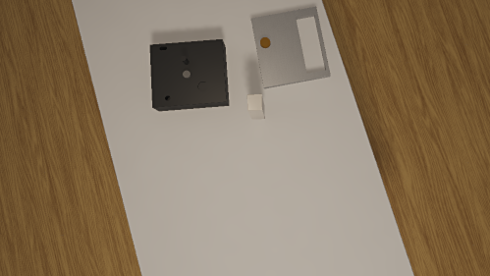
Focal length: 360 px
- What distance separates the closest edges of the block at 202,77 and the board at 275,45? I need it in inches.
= 2.9
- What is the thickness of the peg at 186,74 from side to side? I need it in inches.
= 0.7
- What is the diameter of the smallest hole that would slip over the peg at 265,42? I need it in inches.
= 1.0
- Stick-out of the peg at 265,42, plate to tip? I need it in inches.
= 0.3
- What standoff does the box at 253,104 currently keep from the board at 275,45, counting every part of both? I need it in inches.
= 1.5
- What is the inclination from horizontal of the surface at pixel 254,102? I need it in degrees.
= 0
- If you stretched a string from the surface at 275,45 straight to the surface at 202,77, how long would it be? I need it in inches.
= 7.6
